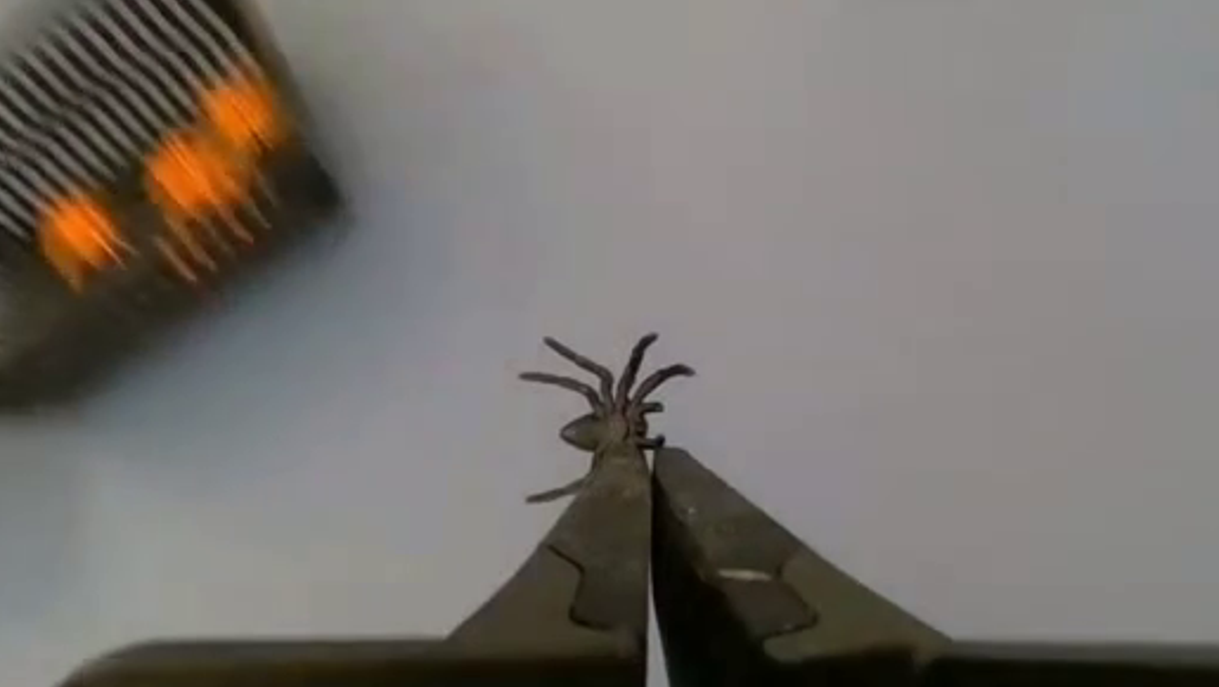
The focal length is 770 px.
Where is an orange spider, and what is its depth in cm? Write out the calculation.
Position in the image: (84, 242)
Edge pixels: (47, 260), (108, 215)
Apparent span = √((108 - 47)² + (260 - 215)²) = 76 px
True span ≈ 2.8 cm
Depth = focal length · true span / apparent span = 770 · 2.8 / 76 = 28.4 cm
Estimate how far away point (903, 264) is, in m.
0.20
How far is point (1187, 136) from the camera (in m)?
0.18
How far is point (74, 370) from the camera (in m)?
0.23
